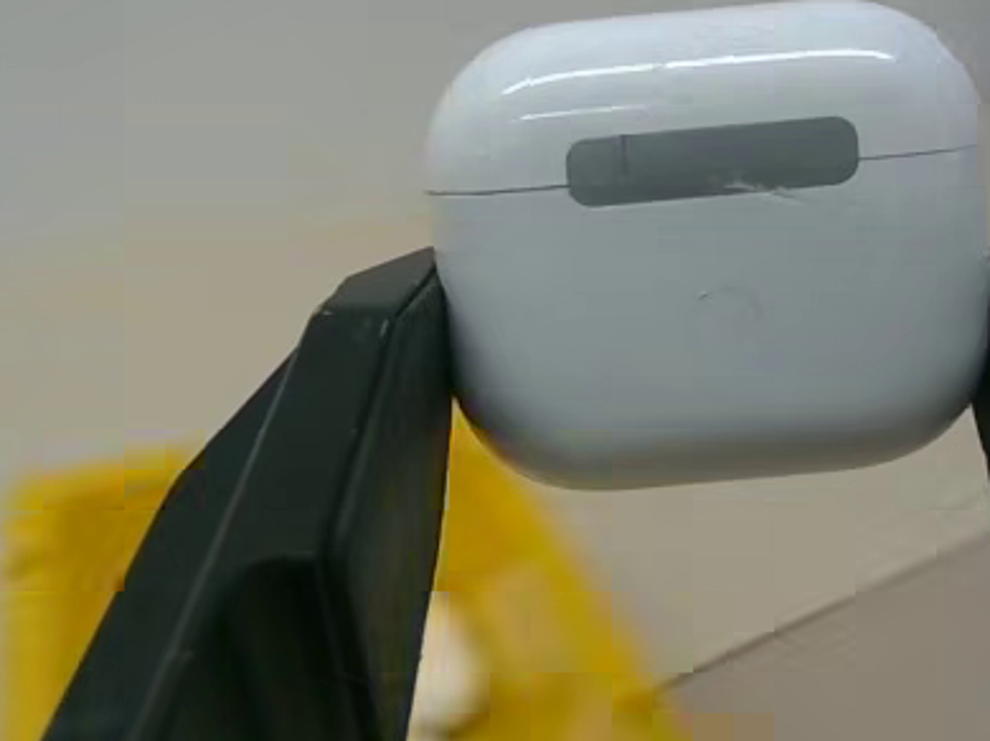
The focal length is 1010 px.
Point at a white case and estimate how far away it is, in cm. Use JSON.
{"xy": [706, 237], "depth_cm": 8.4}
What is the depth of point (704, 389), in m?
0.087
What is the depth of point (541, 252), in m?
0.084
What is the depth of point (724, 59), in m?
0.084
